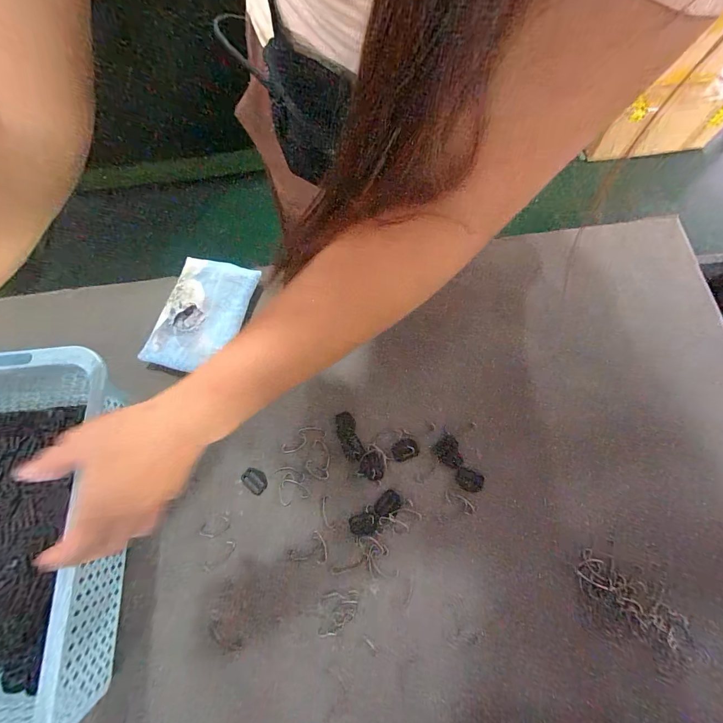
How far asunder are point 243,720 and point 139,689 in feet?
0.378

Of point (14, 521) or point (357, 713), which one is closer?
point (357, 713)

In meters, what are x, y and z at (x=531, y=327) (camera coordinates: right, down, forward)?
(0.237, -0.047, 0.490)

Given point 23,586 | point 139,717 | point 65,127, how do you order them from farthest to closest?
point 23,586 > point 139,717 > point 65,127

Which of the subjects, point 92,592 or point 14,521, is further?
point 14,521

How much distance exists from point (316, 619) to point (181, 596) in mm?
158

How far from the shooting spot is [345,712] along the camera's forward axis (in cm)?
36.1

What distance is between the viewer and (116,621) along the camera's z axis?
0.400 m

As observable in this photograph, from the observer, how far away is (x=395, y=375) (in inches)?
18.23

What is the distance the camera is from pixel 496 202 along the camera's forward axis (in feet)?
0.608

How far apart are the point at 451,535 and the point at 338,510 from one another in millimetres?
135

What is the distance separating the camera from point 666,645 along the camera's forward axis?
0.355m

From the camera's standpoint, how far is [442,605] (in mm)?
388

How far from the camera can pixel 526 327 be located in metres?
0.491

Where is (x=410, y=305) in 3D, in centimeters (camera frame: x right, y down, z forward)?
(3.1, -3.4, 21.7)

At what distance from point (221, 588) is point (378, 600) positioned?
181 millimetres

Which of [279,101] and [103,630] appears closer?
[279,101]

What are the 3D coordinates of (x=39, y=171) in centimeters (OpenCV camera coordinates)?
(-20.8, -12.3, 23.7)

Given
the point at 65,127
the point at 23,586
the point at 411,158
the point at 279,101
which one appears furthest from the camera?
the point at 23,586

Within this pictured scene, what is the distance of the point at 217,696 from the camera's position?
38.3 centimetres

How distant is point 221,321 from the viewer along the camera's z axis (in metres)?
0.492

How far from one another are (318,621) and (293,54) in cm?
56.0

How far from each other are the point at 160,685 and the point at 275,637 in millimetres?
126
